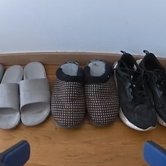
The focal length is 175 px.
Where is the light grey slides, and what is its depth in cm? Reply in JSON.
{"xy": [22, 96], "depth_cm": 47.3}
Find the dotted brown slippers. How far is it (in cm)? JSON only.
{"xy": [87, 93], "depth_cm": 47.9}
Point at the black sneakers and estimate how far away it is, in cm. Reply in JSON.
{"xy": [147, 91], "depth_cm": 49.8}
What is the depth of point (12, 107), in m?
0.461
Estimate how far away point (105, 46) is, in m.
0.583
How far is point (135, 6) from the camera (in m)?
0.460
